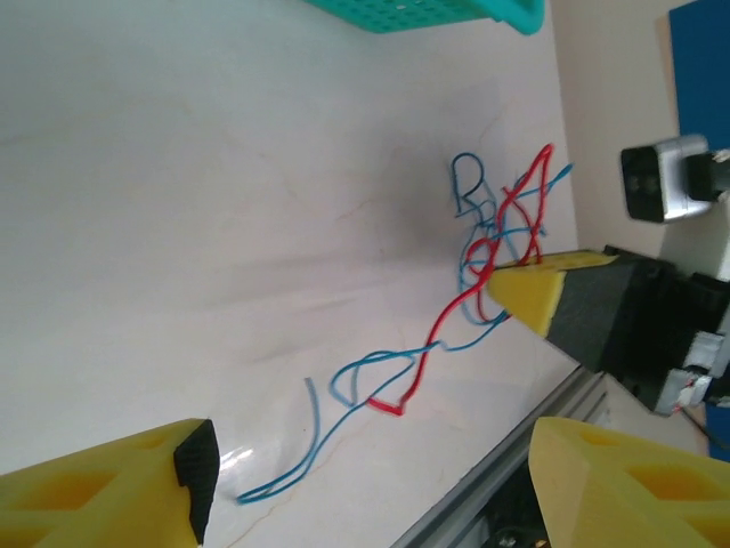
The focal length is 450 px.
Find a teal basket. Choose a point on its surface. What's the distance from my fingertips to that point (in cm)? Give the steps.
Where the fingertips would meet: pixel (373, 440), depth: about 9.4 cm
Teal basket: pixel (376, 16), depth: about 27.5 cm
Ahead = object depth - fingertip depth = 27.5 - 9.4 = 18.1 cm
Right of the fingertips: about 0.5 cm
Down from the fingertips: about -19.3 cm
Total distance = sqrt(ahead^2 + right^2 + down^2) = sqrt(18.1^2 + 0.5^2 + (-19.3)^2) = 26.5 cm
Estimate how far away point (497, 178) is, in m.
0.45
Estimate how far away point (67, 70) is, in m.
0.17
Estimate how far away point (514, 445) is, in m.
0.44
